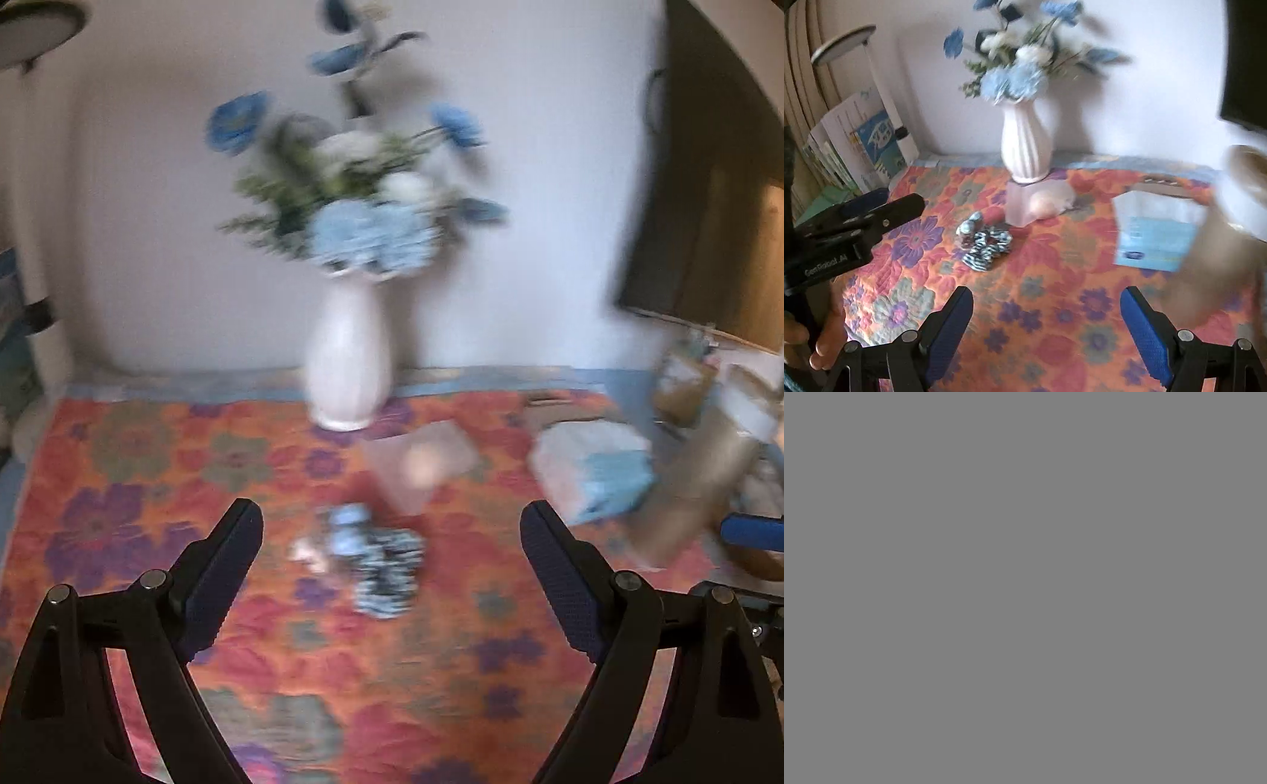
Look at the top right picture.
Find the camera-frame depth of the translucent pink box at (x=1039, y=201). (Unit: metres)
It's about 0.336 m away.
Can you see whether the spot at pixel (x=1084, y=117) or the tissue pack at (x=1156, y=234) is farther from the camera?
That's the spot at pixel (x=1084, y=117).
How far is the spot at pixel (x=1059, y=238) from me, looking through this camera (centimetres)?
31.8 cm.
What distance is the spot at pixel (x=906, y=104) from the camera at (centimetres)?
The camera is 54.1 cm from the spot at pixel (x=906, y=104).
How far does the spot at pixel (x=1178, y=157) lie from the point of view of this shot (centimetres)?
It's 41.2 cm away.
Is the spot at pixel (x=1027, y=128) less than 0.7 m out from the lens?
Yes.
